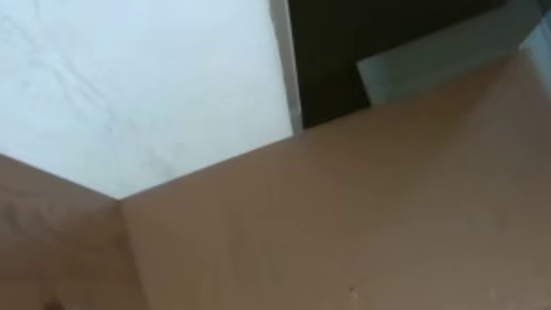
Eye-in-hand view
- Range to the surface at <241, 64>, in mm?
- 680 millimeters
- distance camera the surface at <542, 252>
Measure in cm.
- 101.2 centimeters
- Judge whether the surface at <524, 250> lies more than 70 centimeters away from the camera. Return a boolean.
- True
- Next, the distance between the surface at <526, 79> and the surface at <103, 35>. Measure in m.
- 0.793 meters
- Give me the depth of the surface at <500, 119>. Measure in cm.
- 106.1 centimeters
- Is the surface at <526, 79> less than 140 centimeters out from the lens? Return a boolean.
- True
